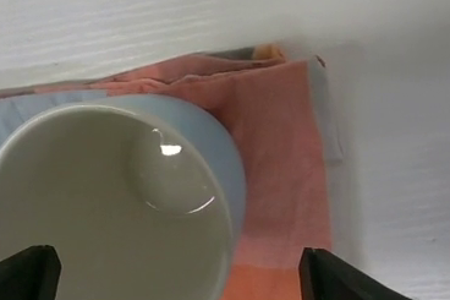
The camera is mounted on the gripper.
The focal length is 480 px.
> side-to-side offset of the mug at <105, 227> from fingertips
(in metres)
left by 0.034
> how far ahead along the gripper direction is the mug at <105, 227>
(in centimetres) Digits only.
4.4
